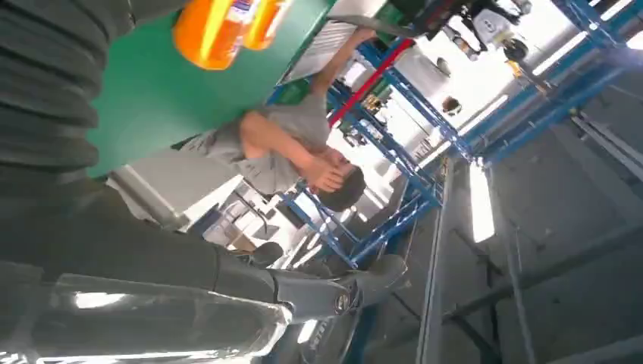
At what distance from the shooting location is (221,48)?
0.444m

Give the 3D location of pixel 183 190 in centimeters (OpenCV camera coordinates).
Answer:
(-62.1, 2.9, 146.4)

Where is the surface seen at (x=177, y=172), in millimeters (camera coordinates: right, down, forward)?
(-666, -54, 1511)

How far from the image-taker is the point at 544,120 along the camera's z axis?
233.1 cm

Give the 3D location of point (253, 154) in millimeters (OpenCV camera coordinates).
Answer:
(-221, -97, 1063)

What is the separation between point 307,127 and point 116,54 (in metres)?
0.838

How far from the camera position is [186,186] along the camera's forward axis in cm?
148.3

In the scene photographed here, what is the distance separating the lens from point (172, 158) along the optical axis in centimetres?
153.6

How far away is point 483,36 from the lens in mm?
3006

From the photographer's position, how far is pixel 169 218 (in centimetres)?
142.1

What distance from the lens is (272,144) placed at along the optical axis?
99.8 cm

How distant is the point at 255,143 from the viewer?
101.2cm

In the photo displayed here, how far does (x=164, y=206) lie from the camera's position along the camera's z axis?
1.400 m
